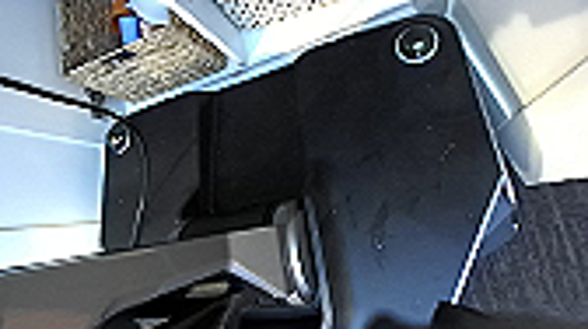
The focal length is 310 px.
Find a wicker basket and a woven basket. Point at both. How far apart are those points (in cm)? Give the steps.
Wicker basket: at (131, 71), depth ≈ 67.7 cm
Woven basket: at (253, 15), depth ≈ 67.5 cm
Gap across the image ≈ 30.0 cm
Depth gap = 67.7 - 67.5 = 0.2 cm
Straight-line distance = √(gap across the image² + depth gap²) = √(30.0² + 0.2²) = 30.0 cm
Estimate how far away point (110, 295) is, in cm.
16.1
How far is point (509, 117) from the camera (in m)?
0.46
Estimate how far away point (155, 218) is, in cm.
52.5
